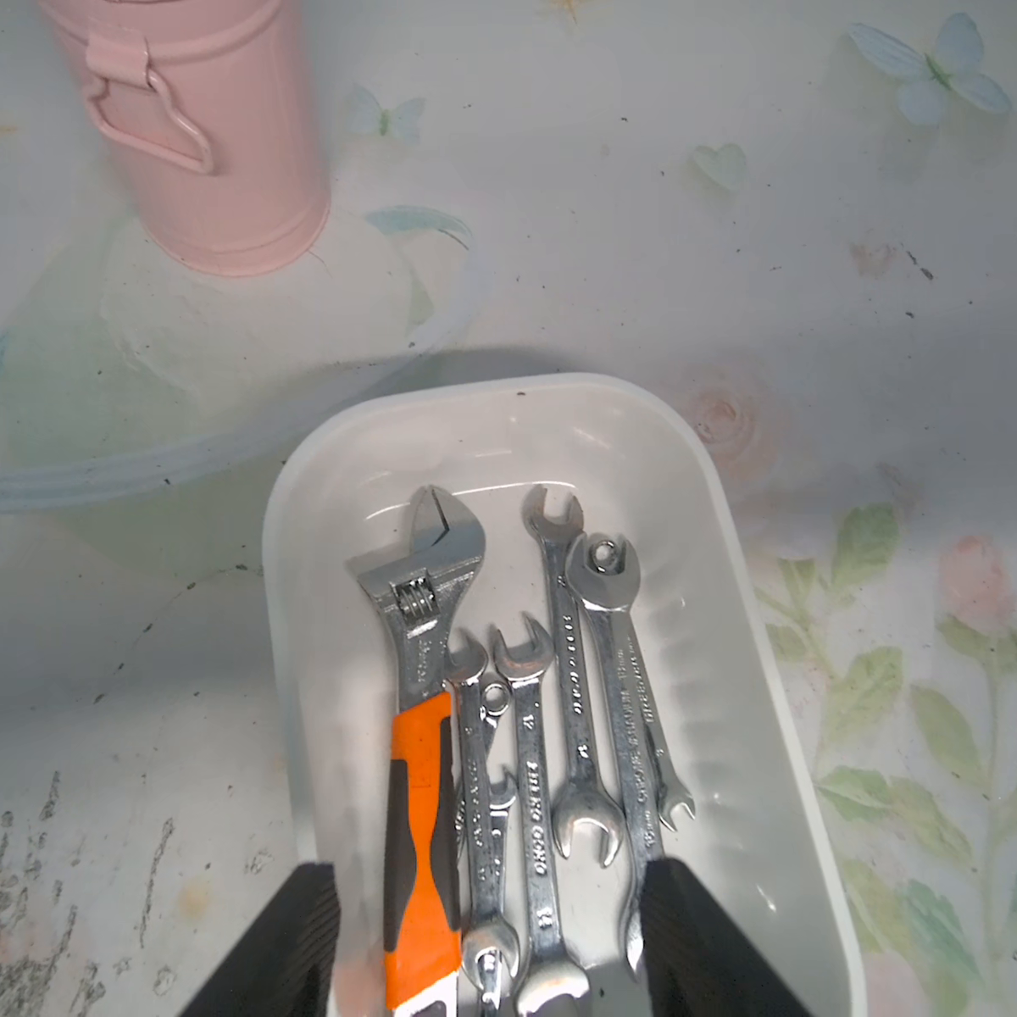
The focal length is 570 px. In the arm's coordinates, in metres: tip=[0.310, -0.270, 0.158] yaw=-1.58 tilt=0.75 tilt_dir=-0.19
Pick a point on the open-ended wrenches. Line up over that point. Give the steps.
Open-ended wrenches: pixel (573, 695)
Spot straight below the gripper: (432, 770)
Offset right in the picture ≈ 0.062 m
Offset up in the picture ≈ 0.028 m
Picture right, in the arm's axes = (cos(yaw), sin(yaw)) = (cos(-1.58), sin(-1.58)) = (-0.009, -1.000)
Picture up, in the arm's axes = (-sin(yaw), cos(yaw)) = (1.000, -0.009)
Move = offset right * picture right + offset up * picture up = 0.062 * (-0.009, -1.000) + 0.028 * (1.000, -0.009) = (0.027, -0.062) m
Goal = tip + move = (0.310, -0.270) + (0.027, -0.062) = (0.337, -0.332) m
Distance to move = sqrt(0.027^2 + (-0.062)^2) = 0.068 m
Lined up to begin with (within 0.02 m)? 0.068 >= 0.02, so no
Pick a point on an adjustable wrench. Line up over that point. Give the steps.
Adjustable wrench: pixel (422, 580)
Spot straight below the gripper: (432, 770)
Offset right in the picture ≈ -0.006 m
Offset up in the picture ≈ 0.074 m
Picture right, in the arm's axes = (cos(yaw), sin(yaw)) = (cos(-1.58), sin(-1.58)) = (-0.009, -1.000)
Picture up, in the arm's axes = (-sin(yaw), cos(yaw)) = (1.000, -0.009)
Move = offset right * picture right + offset up * picture up = -0.006 * (-0.009, -1.000) + 0.074 * (1.000, -0.009) = (0.074, 0.005) m
Goal = tip + move = (0.310, -0.270) + (0.074, 0.005) = (0.384, -0.265) m
Distance to move = sqrt(0.074^2 + 0.005^2) = 0.074 m
Lined up to begin with (within 0.02 m)? 0.074 >= 0.02, so no
